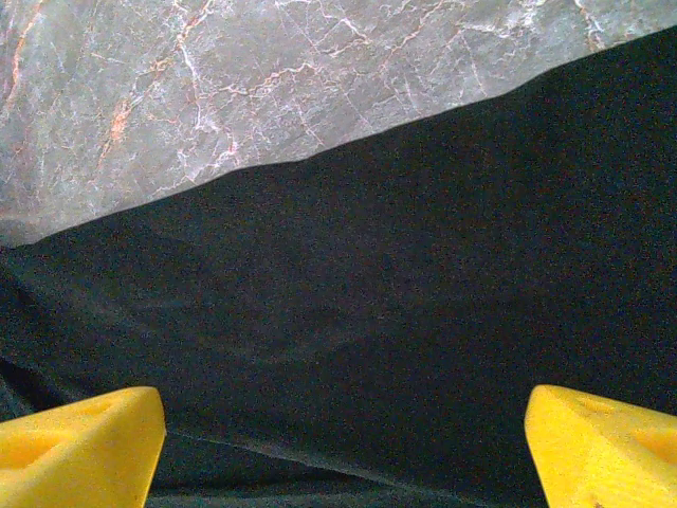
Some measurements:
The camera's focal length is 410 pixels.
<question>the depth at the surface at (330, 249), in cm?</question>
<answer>15.9</answer>
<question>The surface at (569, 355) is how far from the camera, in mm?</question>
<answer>123</answer>
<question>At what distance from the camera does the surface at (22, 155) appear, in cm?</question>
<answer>27.0</answer>
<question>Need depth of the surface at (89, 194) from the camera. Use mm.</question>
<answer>238</answer>
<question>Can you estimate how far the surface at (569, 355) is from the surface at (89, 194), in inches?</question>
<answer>9.9</answer>
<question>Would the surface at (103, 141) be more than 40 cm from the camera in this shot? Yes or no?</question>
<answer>no</answer>
